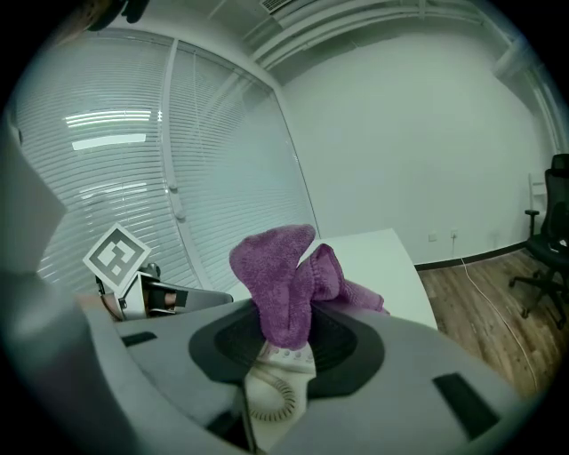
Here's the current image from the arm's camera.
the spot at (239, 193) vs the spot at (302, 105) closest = The spot at (239, 193)
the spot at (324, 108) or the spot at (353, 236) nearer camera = The spot at (353, 236)
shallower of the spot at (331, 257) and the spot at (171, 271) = The spot at (331, 257)
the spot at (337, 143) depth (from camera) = 106.1 cm
